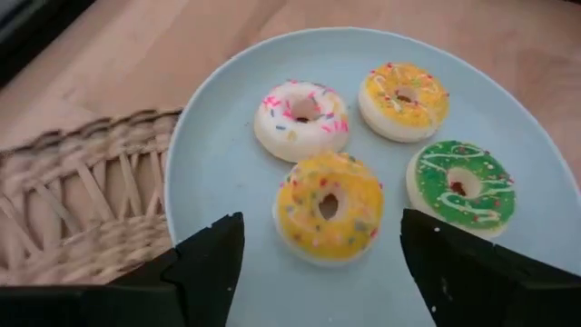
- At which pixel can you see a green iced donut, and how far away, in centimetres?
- column 462, row 185, 12.4 cm
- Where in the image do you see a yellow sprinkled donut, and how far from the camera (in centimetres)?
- column 329, row 204, 11.9 cm
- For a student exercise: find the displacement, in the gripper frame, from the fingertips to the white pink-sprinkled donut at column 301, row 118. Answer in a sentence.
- From the current fingertip position, the white pink-sprinkled donut at column 301, row 118 is reached by moving 0.6 cm left, 3.0 cm up and 3.7 cm forward.
